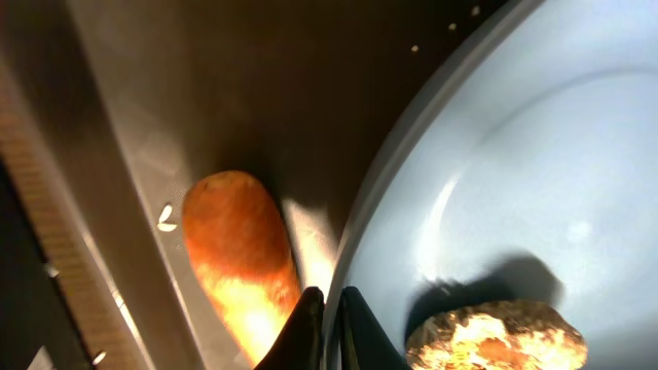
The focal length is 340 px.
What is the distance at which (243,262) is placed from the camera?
0.092 metres

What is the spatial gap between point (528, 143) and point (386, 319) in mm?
76

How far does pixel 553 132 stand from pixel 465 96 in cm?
3.3

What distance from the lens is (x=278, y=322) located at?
0.101 m

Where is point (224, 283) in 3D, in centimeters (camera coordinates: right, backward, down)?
(-3.0, -9.4, 2.8)

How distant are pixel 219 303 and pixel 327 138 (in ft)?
0.195

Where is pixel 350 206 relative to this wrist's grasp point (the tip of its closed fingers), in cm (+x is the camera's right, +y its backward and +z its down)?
(0.7, -2.1, -2.6)

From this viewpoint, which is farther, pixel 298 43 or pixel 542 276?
pixel 542 276

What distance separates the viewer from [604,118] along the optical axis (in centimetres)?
10.1

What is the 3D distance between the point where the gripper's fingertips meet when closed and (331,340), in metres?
0.012

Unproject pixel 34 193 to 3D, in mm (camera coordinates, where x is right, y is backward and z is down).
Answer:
(-96, -107, 3)

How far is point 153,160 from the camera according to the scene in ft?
0.342

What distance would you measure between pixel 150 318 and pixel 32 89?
0.292 feet

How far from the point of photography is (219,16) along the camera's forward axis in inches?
3.49

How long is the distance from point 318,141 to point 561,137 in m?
0.075

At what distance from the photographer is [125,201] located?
0.109 meters

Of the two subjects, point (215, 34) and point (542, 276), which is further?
point (542, 276)

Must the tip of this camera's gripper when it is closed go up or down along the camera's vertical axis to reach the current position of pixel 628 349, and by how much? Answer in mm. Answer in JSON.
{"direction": "down", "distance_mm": 35}

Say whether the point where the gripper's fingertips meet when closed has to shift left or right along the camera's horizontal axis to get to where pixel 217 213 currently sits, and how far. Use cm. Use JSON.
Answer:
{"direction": "left", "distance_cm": 3.0}

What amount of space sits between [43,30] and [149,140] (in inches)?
1.43

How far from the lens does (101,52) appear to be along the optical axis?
90 mm

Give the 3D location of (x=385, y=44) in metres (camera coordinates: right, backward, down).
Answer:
(0.015, -0.095, -0.040)

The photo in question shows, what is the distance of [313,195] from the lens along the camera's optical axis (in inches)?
4.46

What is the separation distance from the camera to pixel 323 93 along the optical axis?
9.9cm

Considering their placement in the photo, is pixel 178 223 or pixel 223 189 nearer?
pixel 223 189
